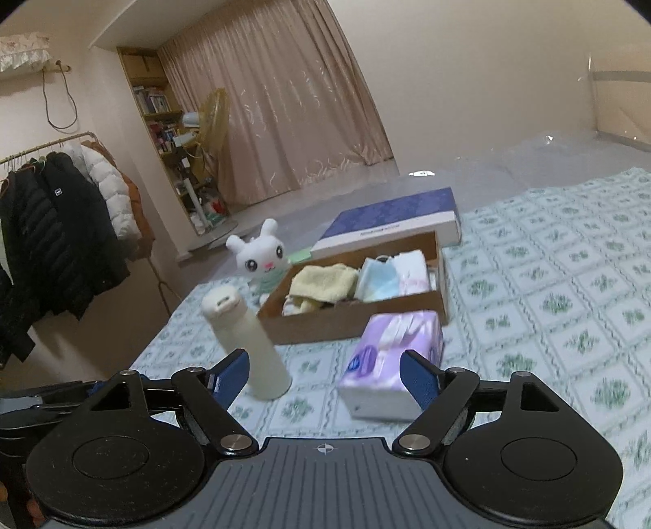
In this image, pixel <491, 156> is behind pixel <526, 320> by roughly 77.0 cm.
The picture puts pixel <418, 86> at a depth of 115.8 cm.
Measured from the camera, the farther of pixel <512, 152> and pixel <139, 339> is pixel <139, 339>.
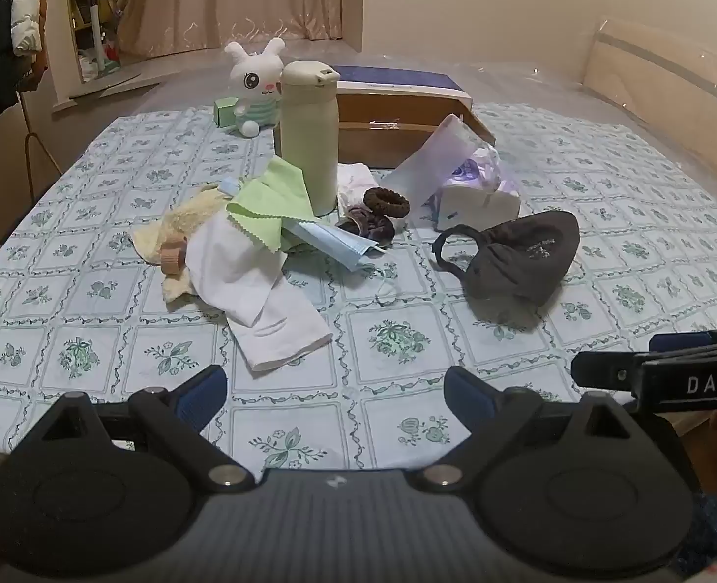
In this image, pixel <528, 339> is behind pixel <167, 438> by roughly 25.4 cm.
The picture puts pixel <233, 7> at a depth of 157.8 cm.
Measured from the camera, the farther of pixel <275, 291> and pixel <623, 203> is pixel <623, 203>.
